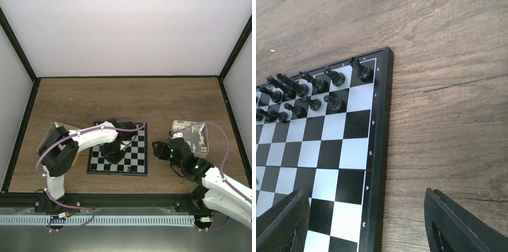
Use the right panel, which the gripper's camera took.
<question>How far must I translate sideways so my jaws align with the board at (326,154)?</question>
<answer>4.4 centimeters to the left</answer>
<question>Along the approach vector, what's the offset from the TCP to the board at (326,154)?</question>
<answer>12.6 centimeters</answer>
